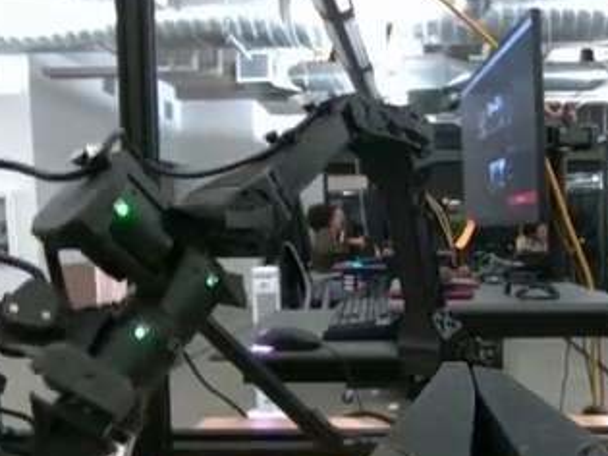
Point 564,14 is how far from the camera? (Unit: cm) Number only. 429.5
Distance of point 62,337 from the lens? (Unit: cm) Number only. 44.6
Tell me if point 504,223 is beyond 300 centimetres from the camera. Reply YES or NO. NO
